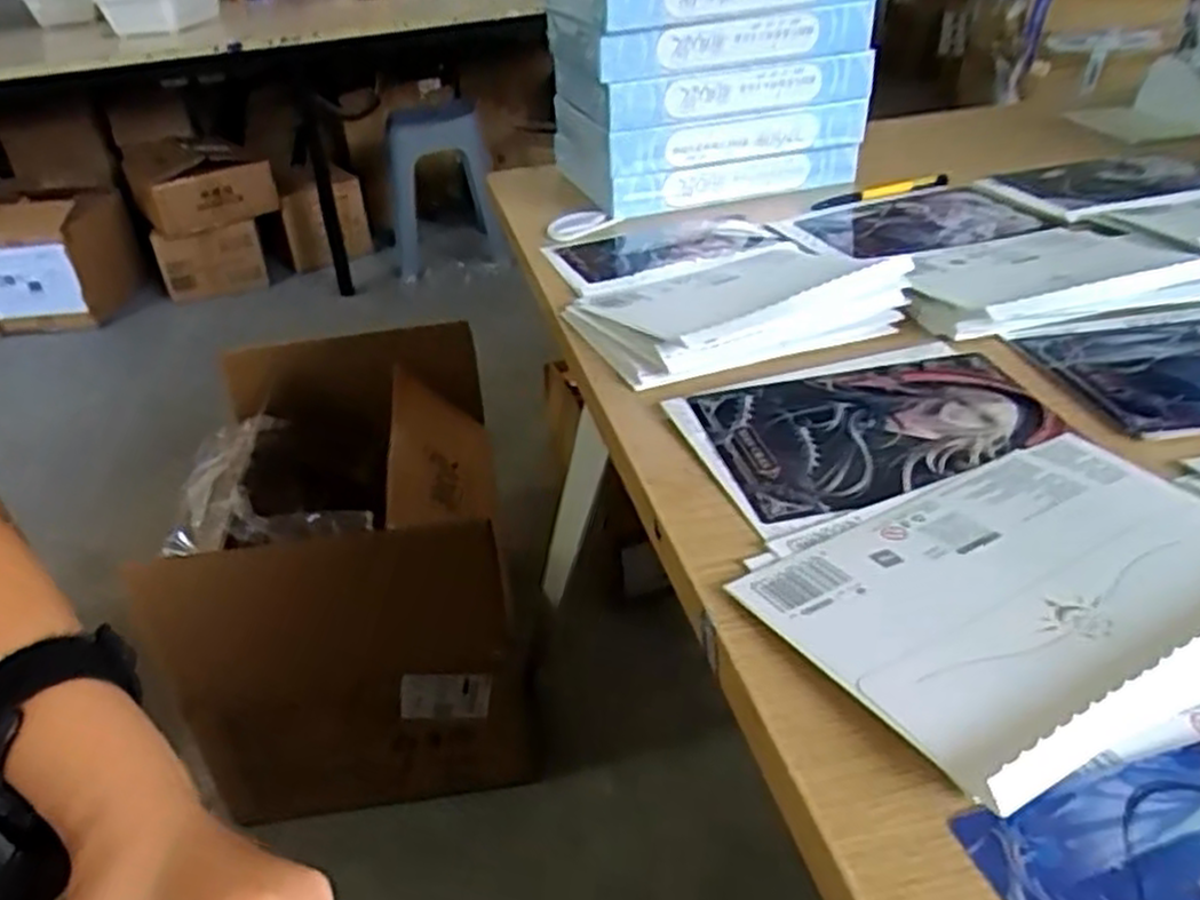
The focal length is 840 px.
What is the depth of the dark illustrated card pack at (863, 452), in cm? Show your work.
Endpoints: (711, 476), (1039, 402)
Actual size ≈ 17.5 cm
Size in the image = √((1039 - 711)² + (476 - 402)²) = 336 px
Distance = focal length · actual size / size in the image = 840 · 17.5 / 336 = 43.8 cm
